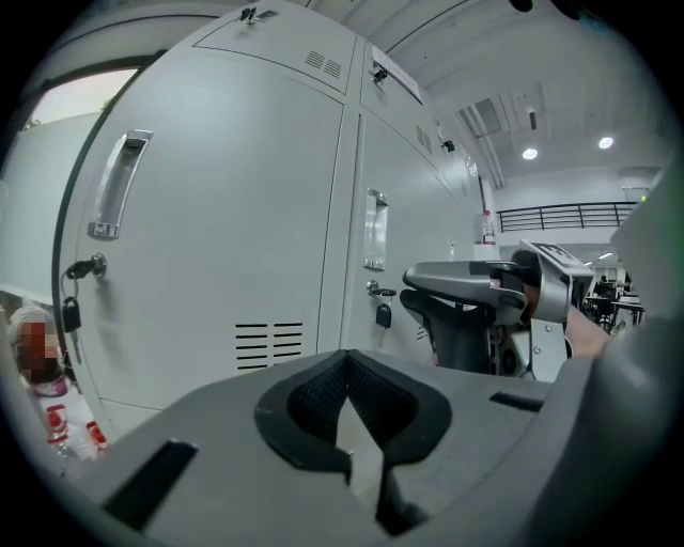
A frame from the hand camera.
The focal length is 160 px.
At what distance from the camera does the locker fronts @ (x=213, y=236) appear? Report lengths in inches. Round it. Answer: about 4 in
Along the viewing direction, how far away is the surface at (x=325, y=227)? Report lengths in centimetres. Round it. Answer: about 17 cm
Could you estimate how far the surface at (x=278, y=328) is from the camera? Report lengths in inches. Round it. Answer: about 6 in
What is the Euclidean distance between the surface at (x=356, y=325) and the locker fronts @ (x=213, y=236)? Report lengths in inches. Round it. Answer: about 7 in
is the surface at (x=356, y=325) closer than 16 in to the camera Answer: yes
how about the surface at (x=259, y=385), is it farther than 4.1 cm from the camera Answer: yes
